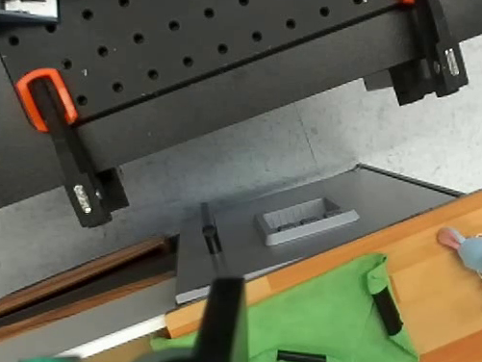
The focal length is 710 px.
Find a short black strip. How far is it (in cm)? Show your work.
Location: (307, 358)
Edge pixels: (277, 355), (326, 360)
Span in the image = √((326 − 277)² + (360 − 355)²) = 49 px
Physical span ≈ 4.8 cm
Depth = focal length × physical span / span in the image = 710 × 4.8 / 49 = 69.6 cm
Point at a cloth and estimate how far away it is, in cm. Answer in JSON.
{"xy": [319, 320], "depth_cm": 68.6}
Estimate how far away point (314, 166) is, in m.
1.252
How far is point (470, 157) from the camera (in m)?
1.292
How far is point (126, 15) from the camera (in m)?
0.499
